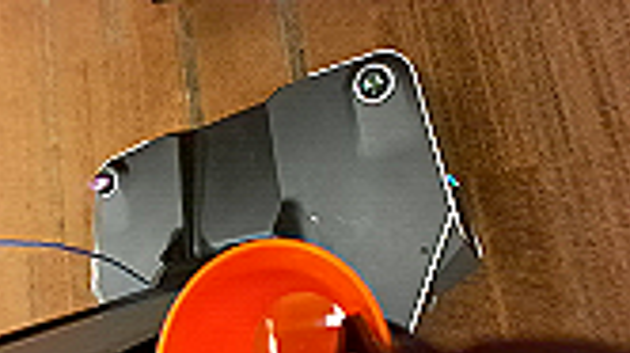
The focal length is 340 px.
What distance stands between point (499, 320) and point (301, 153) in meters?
0.49

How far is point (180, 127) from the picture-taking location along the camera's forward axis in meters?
0.95

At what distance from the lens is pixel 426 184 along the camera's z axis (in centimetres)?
43.3

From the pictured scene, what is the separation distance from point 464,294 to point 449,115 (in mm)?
351

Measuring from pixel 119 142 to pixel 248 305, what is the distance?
1.04 meters

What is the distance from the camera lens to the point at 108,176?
26.10 inches

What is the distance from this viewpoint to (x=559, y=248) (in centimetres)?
61.1

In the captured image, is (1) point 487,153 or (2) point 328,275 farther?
(1) point 487,153

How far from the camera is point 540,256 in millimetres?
620

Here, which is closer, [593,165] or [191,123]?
[593,165]

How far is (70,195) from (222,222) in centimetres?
83.6

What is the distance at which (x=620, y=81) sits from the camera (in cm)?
59.7

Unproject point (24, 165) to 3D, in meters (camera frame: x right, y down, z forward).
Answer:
(-1.029, -0.041, 1.211)

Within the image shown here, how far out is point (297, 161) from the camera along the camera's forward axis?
0.51 m

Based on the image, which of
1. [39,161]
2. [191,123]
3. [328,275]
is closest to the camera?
[328,275]

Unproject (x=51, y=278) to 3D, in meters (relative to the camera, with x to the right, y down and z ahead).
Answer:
(-0.868, 0.338, 1.122)

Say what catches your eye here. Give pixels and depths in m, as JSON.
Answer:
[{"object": "orange bowl", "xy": [275, 309], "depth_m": 0.183}]

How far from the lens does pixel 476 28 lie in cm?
68.1
